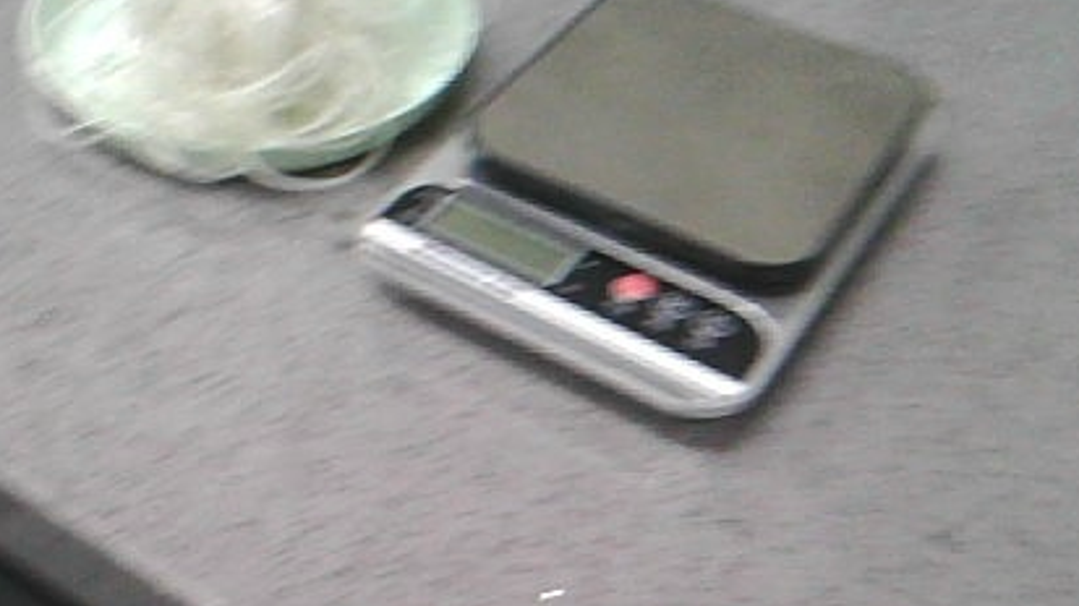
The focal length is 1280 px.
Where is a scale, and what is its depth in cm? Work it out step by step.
Pixel: (654, 207)
Opposite edges: (513, 77), (826, 303)
Size in the image = sqrt((826 - 513)**2 + (303 - 77)**2) = 386 px
Physical size ~ 14.4 cm
Distance from the camera = focal length * physical size / size in the image = 1280 * 14.4 / 386 = 47.8 cm
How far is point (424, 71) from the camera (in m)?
0.518
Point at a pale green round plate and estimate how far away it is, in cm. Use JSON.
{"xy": [74, 35], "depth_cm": 54.4}
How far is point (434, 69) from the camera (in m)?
0.520
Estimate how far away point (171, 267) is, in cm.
45.9
